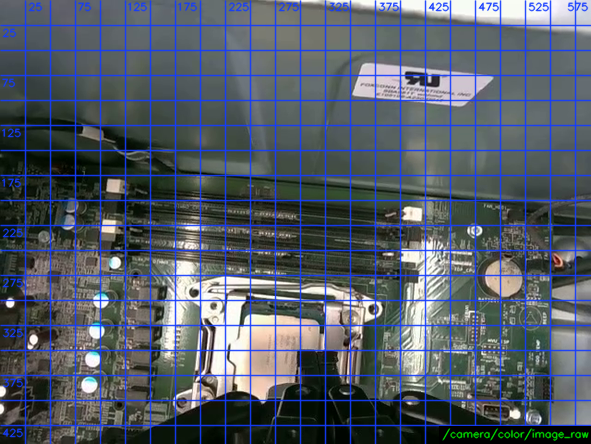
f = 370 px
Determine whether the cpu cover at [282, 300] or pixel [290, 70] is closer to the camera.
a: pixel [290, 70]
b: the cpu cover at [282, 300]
a
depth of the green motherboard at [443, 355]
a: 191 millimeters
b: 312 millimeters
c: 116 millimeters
a
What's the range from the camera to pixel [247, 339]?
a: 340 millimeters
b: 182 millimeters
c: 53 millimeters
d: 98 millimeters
b
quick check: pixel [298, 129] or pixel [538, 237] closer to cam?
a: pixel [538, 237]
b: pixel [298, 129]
b
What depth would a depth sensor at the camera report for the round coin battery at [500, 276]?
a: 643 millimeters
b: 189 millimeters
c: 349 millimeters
b
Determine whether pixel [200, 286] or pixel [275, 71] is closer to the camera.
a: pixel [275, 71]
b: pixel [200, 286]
a
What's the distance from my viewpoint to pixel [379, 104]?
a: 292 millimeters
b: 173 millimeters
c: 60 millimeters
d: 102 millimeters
d
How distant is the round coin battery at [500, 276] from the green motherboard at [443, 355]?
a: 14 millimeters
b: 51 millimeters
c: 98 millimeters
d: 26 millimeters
b
